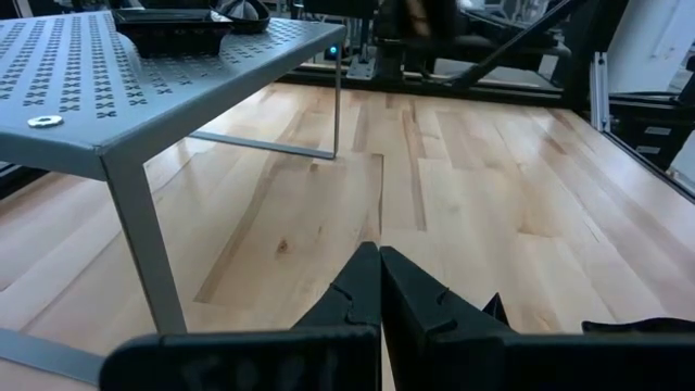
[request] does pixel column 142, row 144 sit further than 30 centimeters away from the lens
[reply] Nope.
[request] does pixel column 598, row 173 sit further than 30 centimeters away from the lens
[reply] Yep.
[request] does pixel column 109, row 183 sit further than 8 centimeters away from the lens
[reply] Yep.
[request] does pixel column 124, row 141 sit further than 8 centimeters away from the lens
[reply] Yep.
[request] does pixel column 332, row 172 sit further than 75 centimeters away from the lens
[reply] Nope.
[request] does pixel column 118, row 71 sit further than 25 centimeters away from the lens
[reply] Nope.
